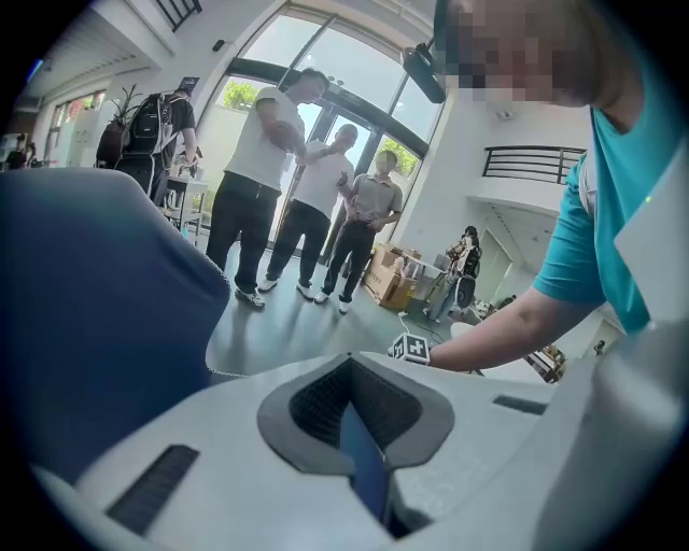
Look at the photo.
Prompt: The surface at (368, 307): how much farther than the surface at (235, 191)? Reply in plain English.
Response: I'd say 1.3 m.

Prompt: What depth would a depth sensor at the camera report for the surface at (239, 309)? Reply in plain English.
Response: Roughly 1.1 m.

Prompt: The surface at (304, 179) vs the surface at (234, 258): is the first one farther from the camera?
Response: No.

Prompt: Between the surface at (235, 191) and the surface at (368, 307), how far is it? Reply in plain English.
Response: The distance is about 1.8 m.

